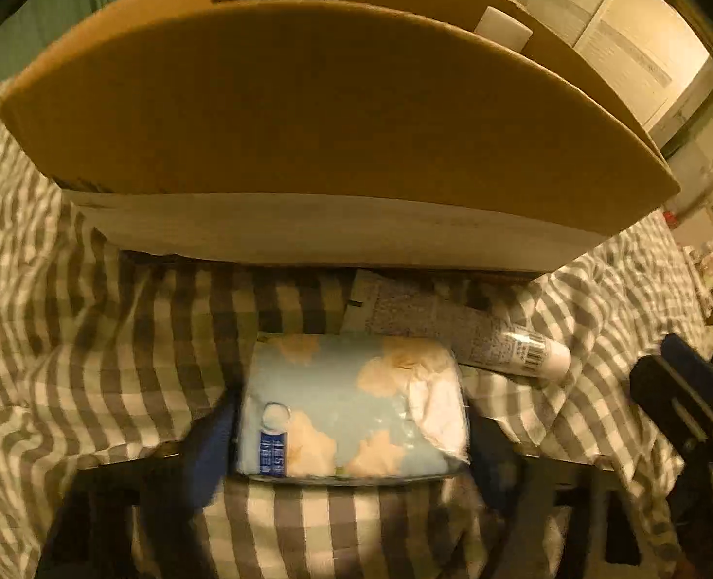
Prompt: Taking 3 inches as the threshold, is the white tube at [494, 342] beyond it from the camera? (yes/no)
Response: yes

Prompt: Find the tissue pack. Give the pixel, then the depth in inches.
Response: [353, 406], 3.4 inches

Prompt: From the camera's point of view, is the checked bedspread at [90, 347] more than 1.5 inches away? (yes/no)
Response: yes

